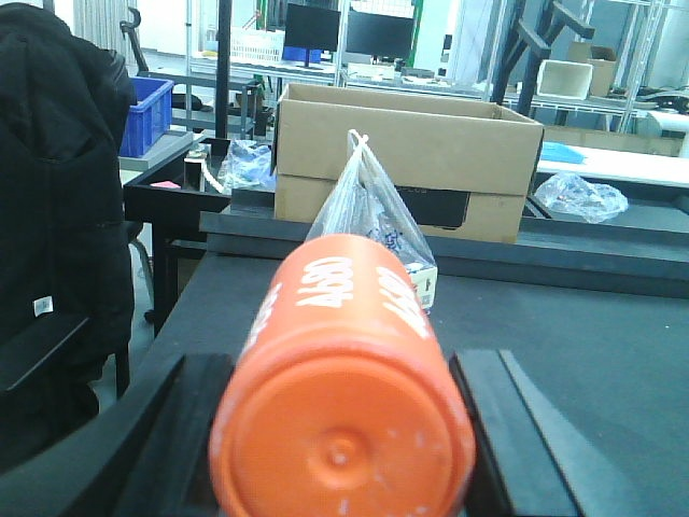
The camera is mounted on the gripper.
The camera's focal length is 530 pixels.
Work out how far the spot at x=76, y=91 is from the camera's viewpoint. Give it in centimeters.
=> 94.3 cm
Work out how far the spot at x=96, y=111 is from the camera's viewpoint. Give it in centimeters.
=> 97.0 cm
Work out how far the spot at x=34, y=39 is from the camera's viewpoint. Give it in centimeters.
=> 92.8 cm
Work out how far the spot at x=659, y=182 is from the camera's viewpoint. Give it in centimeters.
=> 189.5 cm
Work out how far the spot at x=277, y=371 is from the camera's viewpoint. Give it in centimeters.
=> 8.3 cm
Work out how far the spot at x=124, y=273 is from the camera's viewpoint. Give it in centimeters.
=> 105.4 cm
